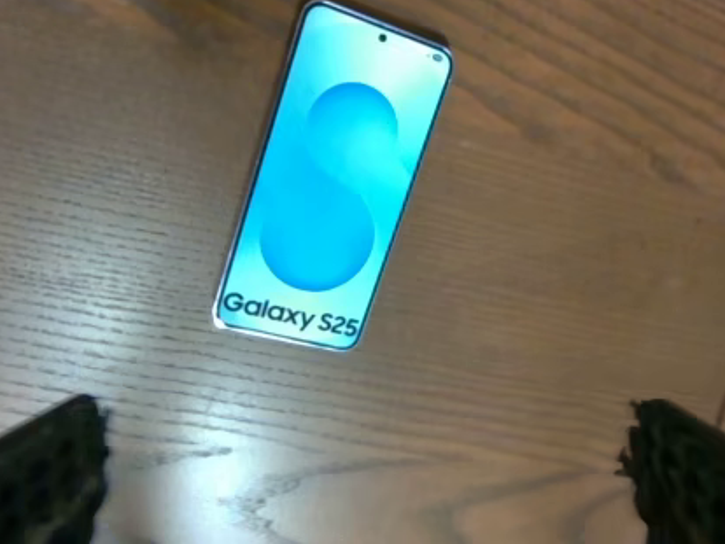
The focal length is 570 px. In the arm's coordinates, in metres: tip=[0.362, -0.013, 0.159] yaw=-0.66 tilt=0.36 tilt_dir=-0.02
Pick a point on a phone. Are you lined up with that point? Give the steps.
Phone: pixel (366, 77)
Where the gripper would land: (253, 220)
Error right in the picture ≈ 0.048 m
Error up in the picture ≈ 0.060 m
Picture right, in the arm's axes = (cos(yaw), sin(yaw)) = (cos(-0.66), sin(-0.66)) = (0.790, -0.613)
Picture up, in the arm's axes = (-sin(yaw), cos(yaw)) = (0.613, 0.790)
Move = error right * picture right + error up * picture up = 0.048 * (0.790, -0.613) + 0.060 * (0.613, 0.790) = (0.075, 0.018) m
New position = tip + move = (0.362, -0.013) + (0.075, 0.018) = (0.437, 0.005) m
Length of the move = sqrt(0.075^2 + 0.018^2) = 0.077 m
Lined up (within 0.02 m)? 0.077 >= 0.02, so no
